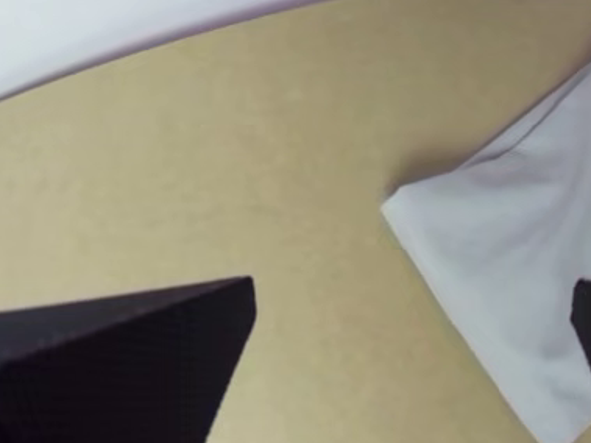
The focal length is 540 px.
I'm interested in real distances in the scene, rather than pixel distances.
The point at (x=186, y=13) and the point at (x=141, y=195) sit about 14 centimeters from each other.
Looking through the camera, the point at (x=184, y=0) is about 38 centimeters away.
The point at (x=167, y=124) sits 38 centimeters from the camera.
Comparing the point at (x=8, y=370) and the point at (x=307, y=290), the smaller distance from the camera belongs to the point at (x=8, y=370).
